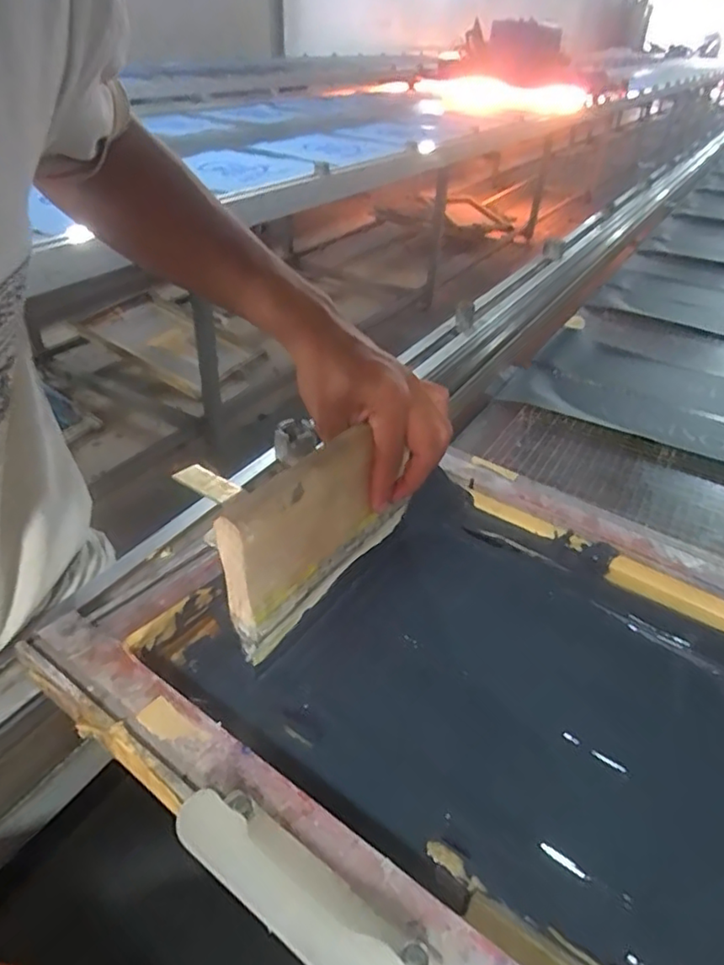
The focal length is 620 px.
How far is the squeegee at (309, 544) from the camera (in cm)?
40.3
